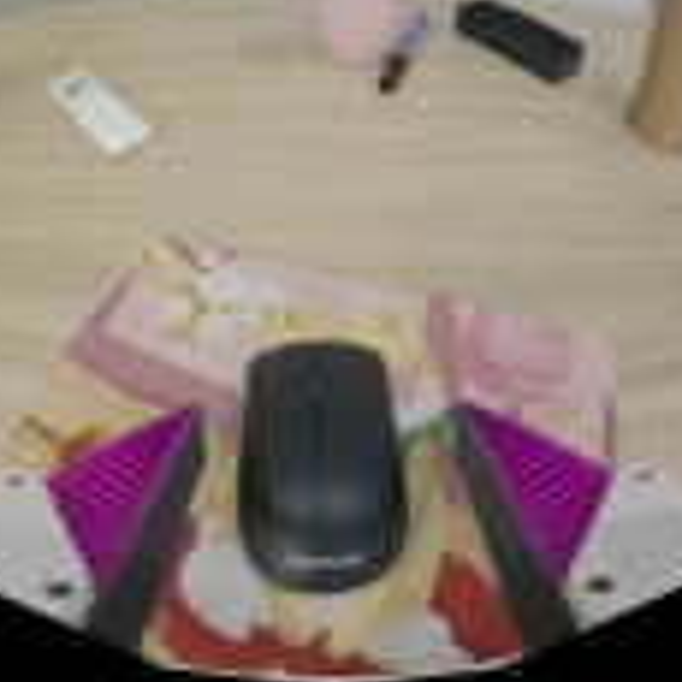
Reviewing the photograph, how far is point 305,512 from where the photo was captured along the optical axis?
16.2cm

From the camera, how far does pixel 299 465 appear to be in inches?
6.69

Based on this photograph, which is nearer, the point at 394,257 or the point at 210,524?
the point at 210,524

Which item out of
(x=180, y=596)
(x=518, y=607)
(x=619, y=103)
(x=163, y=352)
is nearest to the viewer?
(x=518, y=607)

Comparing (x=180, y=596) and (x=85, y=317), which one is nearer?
(x=180, y=596)

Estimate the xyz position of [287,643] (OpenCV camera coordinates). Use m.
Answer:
(-0.018, 0.115, 0.167)

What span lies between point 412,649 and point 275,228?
22.3 cm

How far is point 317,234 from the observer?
28.0 centimetres

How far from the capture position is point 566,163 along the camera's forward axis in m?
0.318

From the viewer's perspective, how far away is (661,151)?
1.074 ft

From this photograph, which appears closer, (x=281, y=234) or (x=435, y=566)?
(x=435, y=566)

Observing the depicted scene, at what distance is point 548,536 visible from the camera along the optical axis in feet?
0.317

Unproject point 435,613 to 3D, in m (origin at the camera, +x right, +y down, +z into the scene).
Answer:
(0.035, 0.106, 0.174)

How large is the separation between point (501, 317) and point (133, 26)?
470 millimetres

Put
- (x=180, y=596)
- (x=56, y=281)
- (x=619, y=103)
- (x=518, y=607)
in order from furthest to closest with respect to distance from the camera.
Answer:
(x=619, y=103) → (x=56, y=281) → (x=180, y=596) → (x=518, y=607)

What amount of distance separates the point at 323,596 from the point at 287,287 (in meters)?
0.148

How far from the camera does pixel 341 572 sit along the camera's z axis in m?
0.162

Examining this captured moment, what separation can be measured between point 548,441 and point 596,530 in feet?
0.148

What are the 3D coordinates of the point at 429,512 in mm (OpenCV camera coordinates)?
(35, 70, 197)

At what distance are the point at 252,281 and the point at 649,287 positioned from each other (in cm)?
22.1

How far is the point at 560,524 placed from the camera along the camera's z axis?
0.323 ft

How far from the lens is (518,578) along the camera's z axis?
0.097 m

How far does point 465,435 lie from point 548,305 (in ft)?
0.435
